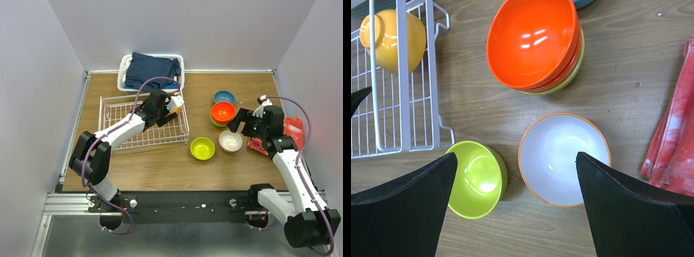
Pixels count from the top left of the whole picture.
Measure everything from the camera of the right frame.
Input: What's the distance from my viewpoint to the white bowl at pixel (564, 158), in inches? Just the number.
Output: 11.6
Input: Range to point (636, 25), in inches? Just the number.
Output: 10.7
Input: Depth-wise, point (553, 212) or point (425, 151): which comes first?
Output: point (553, 212)
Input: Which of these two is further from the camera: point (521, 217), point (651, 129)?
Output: point (521, 217)
